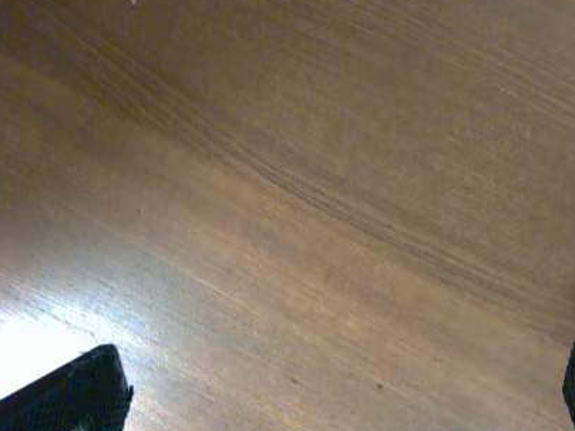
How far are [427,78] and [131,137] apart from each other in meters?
0.280

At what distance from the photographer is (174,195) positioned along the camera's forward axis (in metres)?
0.444

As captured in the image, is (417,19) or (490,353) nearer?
(490,353)

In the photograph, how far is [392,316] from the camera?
1.295ft

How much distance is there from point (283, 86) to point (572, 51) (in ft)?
0.853

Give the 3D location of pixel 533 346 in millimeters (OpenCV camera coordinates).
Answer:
(207, 111, 367)

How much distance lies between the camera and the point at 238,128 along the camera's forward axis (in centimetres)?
43.4

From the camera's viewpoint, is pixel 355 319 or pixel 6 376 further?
pixel 6 376

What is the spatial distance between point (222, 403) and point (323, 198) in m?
0.202

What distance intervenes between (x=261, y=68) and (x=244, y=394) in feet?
0.966

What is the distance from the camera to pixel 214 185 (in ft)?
1.430

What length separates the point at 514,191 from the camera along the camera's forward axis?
1.237ft

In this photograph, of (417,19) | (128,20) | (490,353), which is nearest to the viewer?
(490,353)

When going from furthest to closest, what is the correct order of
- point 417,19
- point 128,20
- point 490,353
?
point 128,20, point 417,19, point 490,353

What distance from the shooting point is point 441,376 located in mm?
383

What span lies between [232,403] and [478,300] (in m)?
0.234

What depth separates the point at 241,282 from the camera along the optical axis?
0.425 meters

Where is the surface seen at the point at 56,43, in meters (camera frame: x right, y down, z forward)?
(-0.223, -0.168, 0.479)

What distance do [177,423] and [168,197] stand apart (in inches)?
7.99

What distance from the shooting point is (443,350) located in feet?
1.259

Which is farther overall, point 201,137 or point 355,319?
point 201,137

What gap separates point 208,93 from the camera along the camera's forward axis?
442mm

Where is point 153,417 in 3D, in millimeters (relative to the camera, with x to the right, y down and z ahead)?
(-118, 181, 436)
